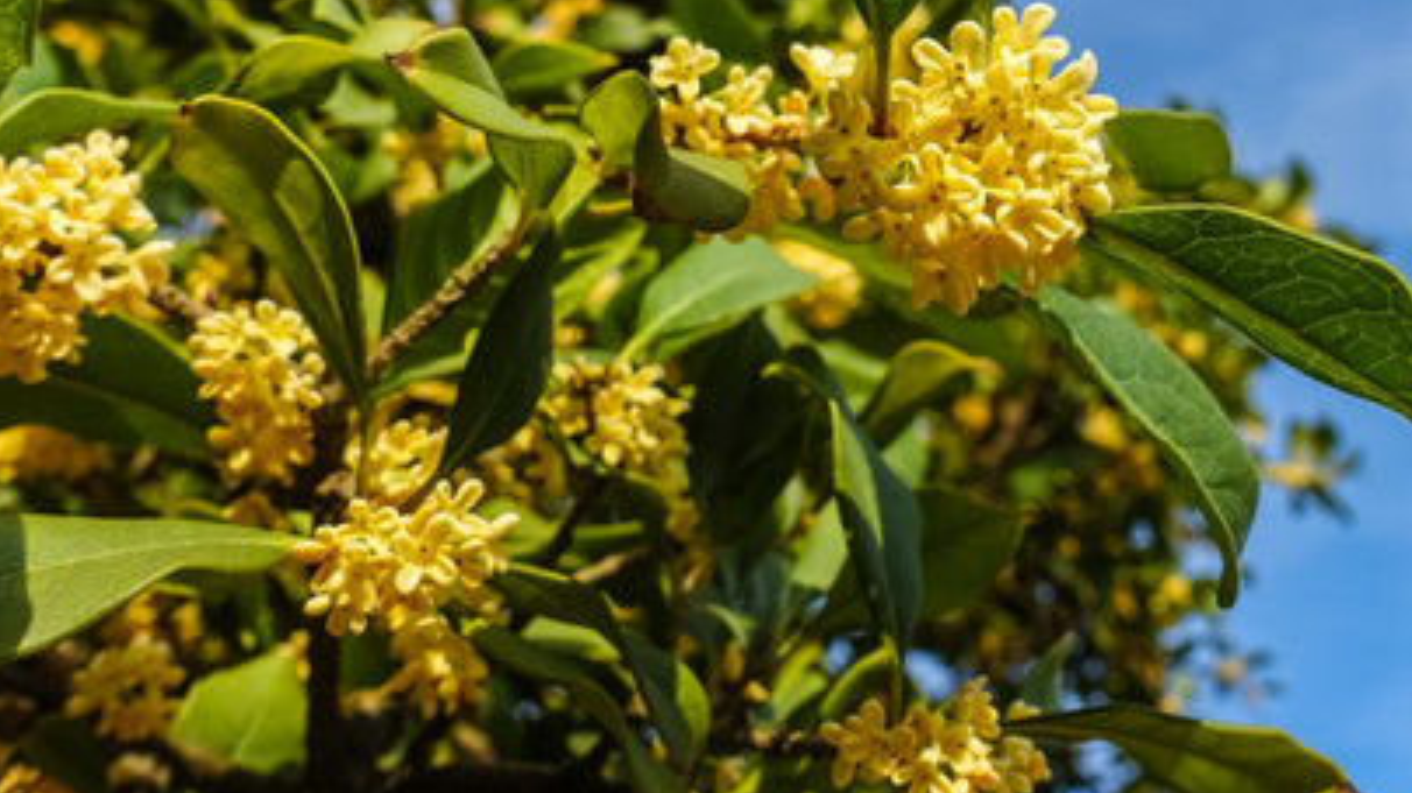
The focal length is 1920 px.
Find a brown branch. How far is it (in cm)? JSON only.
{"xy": [438, 305], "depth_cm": 29.8}
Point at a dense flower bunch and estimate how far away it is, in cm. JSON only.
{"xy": [931, 158], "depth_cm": 26.2}
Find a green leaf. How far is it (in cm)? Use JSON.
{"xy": [1382, 361], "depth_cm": 26.0}
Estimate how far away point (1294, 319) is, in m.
0.267
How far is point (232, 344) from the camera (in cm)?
30.0
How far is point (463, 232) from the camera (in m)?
0.353
